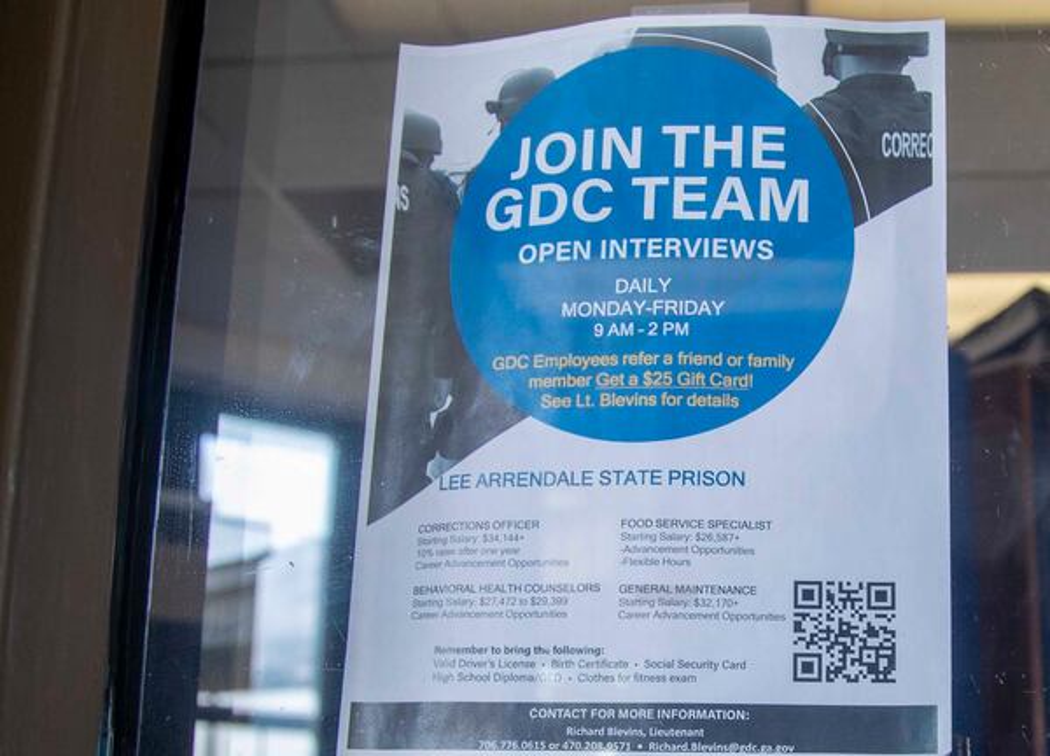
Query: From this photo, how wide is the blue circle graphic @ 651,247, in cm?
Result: 15.9 cm.
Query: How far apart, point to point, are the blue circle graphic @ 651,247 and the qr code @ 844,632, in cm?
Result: 16.4 cm.
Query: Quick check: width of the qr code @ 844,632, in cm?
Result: 4.0 cm.
